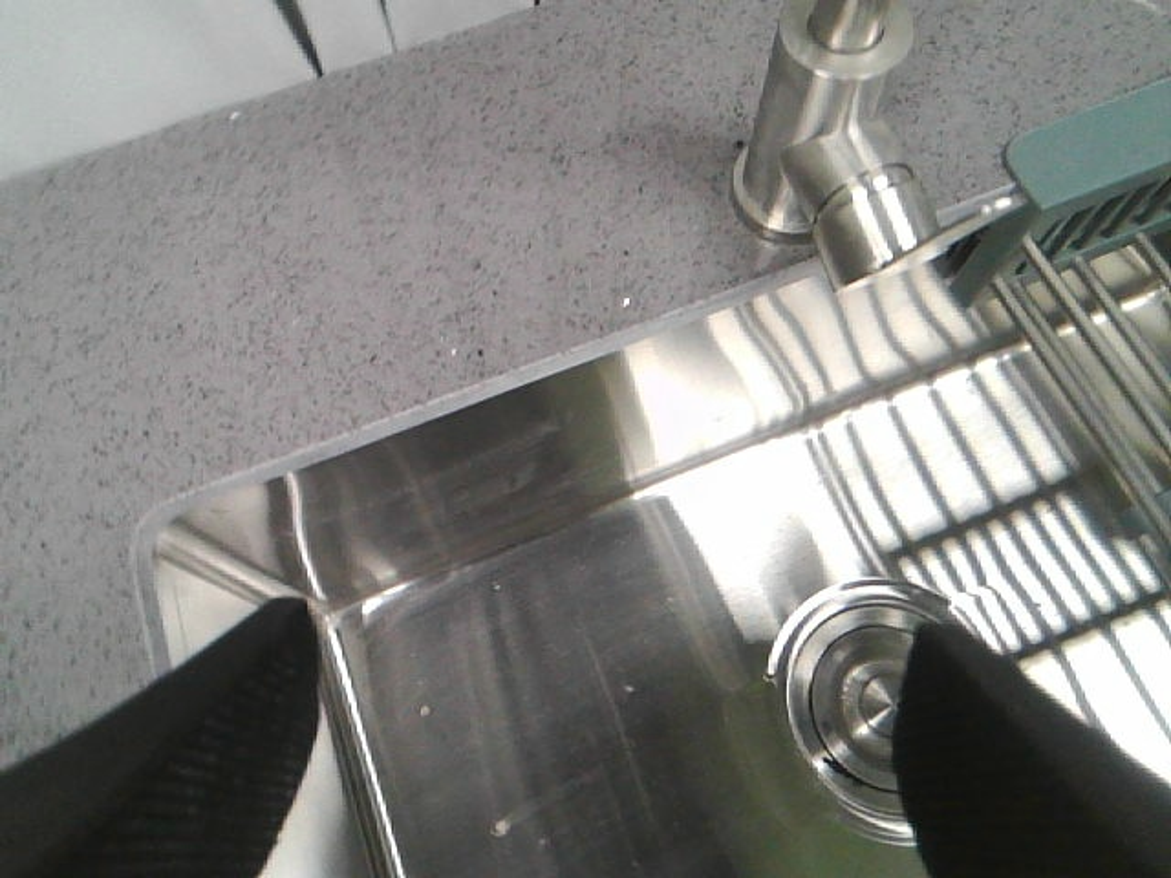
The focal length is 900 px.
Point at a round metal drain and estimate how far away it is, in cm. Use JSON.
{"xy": [838, 650], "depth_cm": 50.7}
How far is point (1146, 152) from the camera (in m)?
0.374
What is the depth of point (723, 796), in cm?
47.7
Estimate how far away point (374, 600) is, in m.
0.514
